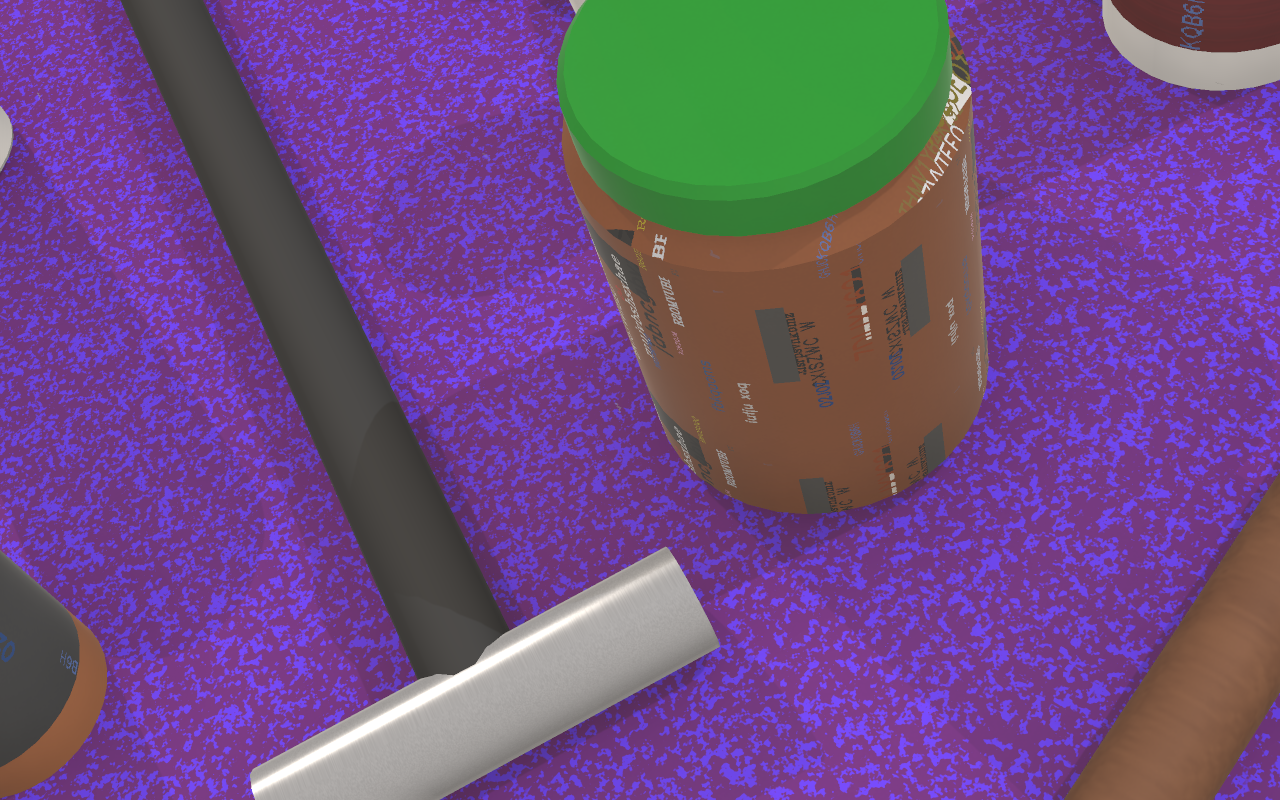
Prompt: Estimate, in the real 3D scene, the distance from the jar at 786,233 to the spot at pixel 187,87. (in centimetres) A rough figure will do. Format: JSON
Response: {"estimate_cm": 26}

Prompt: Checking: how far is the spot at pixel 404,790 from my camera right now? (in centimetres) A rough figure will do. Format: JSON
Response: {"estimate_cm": 38}

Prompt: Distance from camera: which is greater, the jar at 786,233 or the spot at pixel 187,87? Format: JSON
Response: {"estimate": "spot at pixel 187,87"}

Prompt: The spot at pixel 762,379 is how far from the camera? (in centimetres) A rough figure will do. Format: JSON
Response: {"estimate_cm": 36}

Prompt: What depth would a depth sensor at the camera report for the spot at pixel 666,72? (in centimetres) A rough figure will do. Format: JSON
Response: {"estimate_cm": 33}

